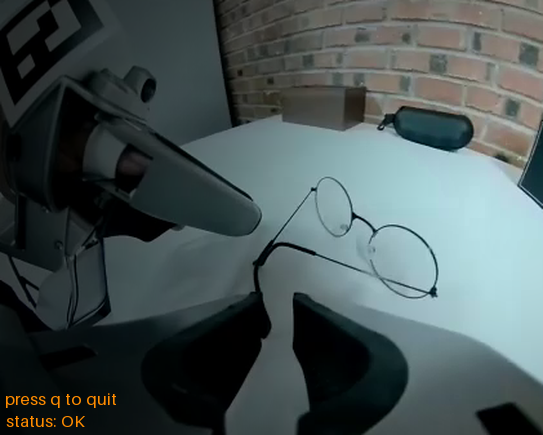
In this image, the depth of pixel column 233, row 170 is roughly 315 mm.
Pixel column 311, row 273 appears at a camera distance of 158 mm.
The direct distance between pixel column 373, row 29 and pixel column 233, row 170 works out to 470 mm.
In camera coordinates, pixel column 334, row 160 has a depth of 302 mm.
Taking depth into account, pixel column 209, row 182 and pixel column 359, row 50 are 537 mm apart.
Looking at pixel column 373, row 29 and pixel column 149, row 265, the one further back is pixel column 373, row 29.
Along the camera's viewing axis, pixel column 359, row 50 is 361 mm out.
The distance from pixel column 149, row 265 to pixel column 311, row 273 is 163 mm.
